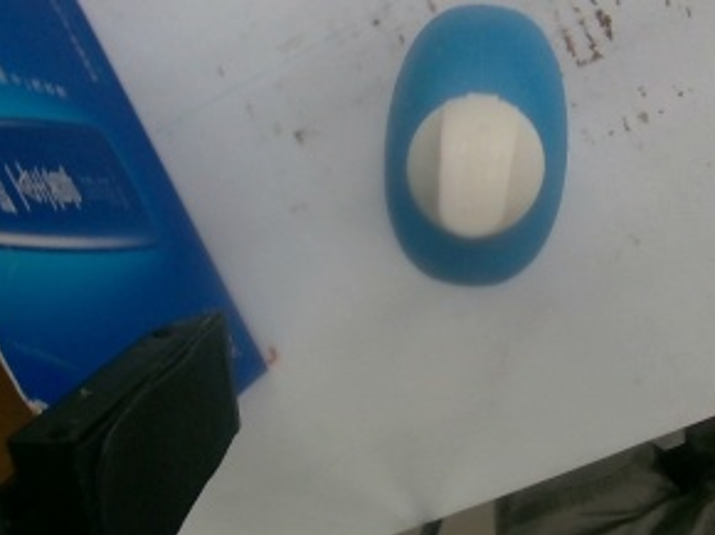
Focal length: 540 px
I need the width of the white cap. -> 32 millimetres
